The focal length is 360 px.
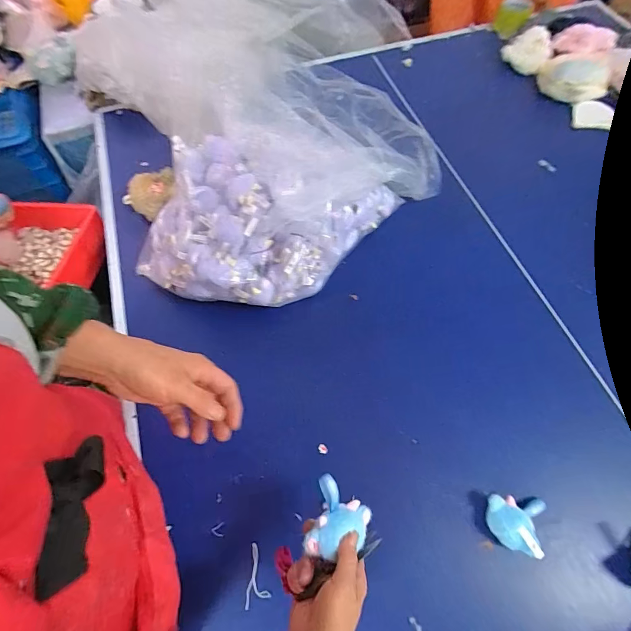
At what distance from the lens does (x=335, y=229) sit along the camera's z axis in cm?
61.3

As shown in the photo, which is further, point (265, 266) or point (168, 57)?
point (168, 57)

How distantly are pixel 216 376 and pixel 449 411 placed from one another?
40.8 cm

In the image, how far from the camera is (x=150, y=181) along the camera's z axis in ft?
2.486

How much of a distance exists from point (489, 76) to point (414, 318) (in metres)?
0.699

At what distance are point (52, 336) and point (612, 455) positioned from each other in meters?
0.716

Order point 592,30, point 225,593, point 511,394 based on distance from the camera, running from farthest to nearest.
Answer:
point 592,30 → point 511,394 → point 225,593

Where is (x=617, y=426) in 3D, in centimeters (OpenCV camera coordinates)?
(46.1, 16.9, 54.7)

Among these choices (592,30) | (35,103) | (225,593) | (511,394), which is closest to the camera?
(225,593)

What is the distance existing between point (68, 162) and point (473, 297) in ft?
3.700

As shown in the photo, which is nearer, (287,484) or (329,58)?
(287,484)

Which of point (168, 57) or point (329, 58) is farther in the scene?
point (329, 58)

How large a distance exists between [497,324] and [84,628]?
0.681 metres

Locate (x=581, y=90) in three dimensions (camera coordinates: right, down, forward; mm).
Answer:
(596, -504, 802)

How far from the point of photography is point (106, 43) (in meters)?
0.692

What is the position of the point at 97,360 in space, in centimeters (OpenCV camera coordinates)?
(-18.1, 3.7, 29.6)

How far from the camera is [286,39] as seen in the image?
37.70 inches

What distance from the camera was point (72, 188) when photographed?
1054 millimetres

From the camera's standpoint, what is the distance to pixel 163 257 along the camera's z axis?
0.627m

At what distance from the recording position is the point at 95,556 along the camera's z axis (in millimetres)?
229

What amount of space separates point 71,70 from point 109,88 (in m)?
0.328

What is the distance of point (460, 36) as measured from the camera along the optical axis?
929 mm

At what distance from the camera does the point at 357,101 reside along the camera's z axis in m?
0.722
